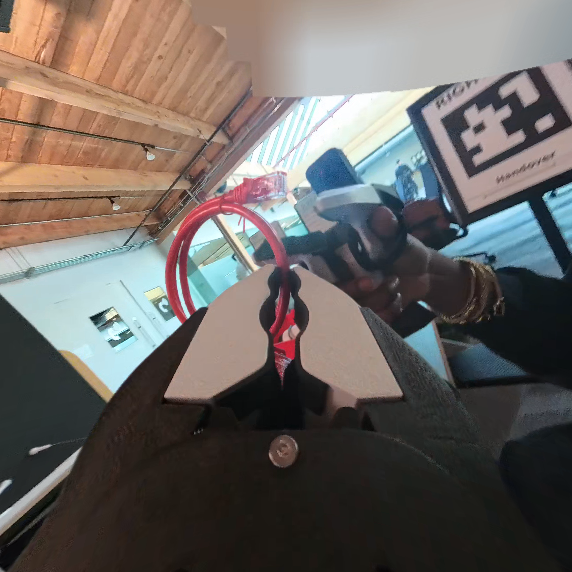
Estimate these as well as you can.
Between the point at (x=188, y=122) and the point at (x=76, y=289), the one that lies farther from the camera is the point at (x=76, y=289).
In this image, the depth of the point at (x=77, y=111) is roughly 257 cm.
Along the camera's viewing axis, the point at (x=16, y=407) is 45 cm out.
Along the camera's viewing axis, the point at (x=450, y=277) is 23 cm out.
From the viewpoint of this photo, the point at (x=73, y=438) is 47 cm away.
The point at (x=105, y=376) sits 403 cm from the camera.
Measured point to point, the point at (x=73, y=438) and the point at (x=76, y=289) are 502 cm apart.
